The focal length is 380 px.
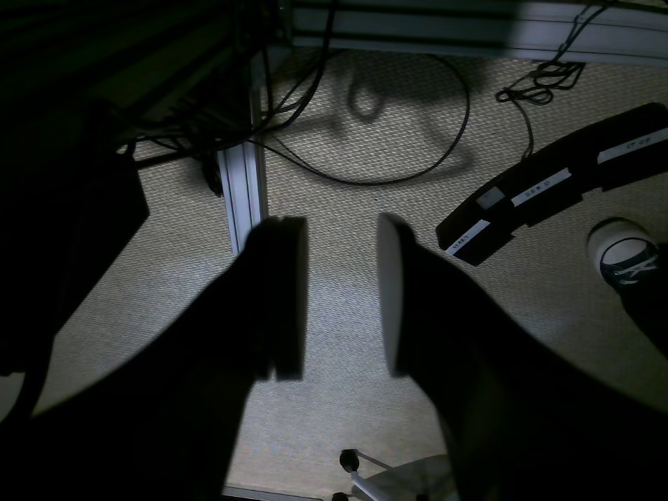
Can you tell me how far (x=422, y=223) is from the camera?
701 mm

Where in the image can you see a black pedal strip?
(559, 184)

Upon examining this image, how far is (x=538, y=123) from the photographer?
562mm

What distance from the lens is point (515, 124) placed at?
0.59m

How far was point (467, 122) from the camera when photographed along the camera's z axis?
59.1cm

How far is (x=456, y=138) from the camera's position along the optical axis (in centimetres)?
60.7

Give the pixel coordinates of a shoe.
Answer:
(621, 258)

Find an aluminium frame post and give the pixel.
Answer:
(243, 188)
